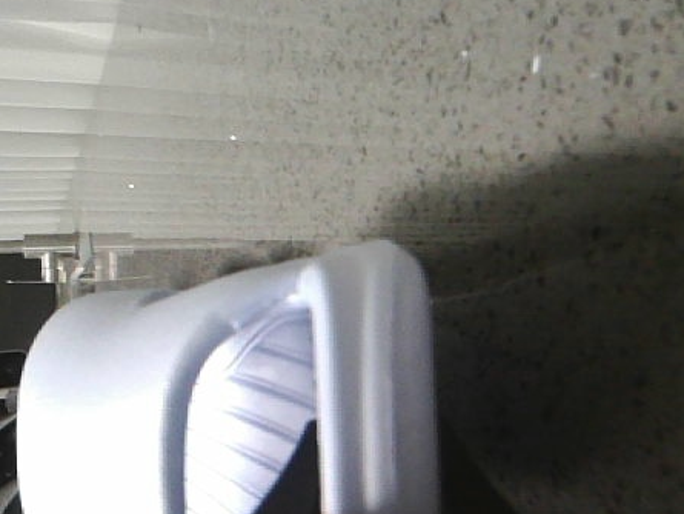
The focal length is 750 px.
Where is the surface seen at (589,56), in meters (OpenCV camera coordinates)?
(0.046, -0.038, 0.142)

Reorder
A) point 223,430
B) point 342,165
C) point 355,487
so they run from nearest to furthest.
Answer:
point 355,487
point 223,430
point 342,165

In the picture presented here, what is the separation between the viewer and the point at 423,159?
0.201 m

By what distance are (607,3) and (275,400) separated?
10.4cm

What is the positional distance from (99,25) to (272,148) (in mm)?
554

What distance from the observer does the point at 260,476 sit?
0.561 ft

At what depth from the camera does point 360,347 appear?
89mm

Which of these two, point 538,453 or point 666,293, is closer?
point 666,293

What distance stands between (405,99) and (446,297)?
58 millimetres

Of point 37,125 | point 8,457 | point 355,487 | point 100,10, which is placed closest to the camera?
point 355,487

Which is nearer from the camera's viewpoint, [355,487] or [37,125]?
[355,487]

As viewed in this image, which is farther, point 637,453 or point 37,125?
point 37,125

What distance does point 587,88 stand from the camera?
0.467 ft

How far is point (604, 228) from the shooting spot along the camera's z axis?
13.8 centimetres

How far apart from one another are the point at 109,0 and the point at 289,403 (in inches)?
26.73

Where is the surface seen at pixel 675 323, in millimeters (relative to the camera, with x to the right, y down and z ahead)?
(55, 11, 123)

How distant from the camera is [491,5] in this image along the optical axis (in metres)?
0.172

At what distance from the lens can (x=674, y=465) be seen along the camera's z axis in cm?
12.4

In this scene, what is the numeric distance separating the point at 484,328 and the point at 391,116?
74 millimetres

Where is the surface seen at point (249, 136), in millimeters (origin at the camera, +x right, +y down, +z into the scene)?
(-42, -55, 350)

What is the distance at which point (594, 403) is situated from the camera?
141mm

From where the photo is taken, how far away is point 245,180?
0.357 metres

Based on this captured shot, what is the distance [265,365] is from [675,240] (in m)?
0.089
